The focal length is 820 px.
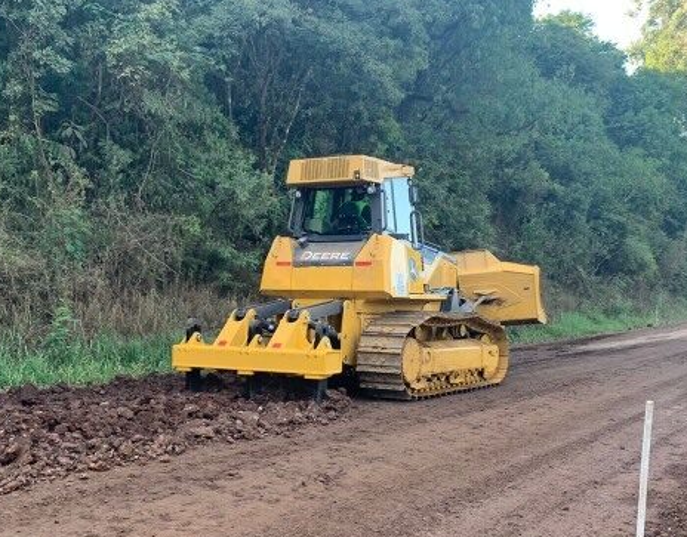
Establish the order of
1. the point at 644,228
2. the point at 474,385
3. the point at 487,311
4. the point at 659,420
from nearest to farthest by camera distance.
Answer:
1. the point at 659,420
2. the point at 474,385
3. the point at 487,311
4. the point at 644,228

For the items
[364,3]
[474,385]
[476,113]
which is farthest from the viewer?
[476,113]

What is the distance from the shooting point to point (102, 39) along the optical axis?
13.8 meters

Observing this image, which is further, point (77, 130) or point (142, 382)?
point (77, 130)

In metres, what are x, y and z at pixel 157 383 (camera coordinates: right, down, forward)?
(-2.39, 1.49, 10.45)

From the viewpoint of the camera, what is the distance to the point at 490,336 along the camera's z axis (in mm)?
12700

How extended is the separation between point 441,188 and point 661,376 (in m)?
9.04

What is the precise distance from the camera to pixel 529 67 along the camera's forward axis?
2463cm

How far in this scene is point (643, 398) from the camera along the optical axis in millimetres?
11238

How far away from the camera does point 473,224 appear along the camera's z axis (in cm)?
2248

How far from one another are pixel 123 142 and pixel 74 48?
1.78m

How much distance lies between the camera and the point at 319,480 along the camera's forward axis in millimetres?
6389

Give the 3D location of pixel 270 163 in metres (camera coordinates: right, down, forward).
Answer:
(-1.52, -2.16, 16.94)

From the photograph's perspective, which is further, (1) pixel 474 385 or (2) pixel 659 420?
(1) pixel 474 385

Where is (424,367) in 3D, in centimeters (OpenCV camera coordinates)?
(103, 128, 1060)

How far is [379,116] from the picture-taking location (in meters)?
18.7

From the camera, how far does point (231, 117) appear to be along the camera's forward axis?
16.7 m

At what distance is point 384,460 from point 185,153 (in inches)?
365

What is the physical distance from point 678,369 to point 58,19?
12126 millimetres

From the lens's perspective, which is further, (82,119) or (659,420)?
(82,119)

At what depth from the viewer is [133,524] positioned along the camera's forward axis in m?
5.12

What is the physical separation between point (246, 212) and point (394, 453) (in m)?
8.19

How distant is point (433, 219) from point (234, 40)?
23.5ft
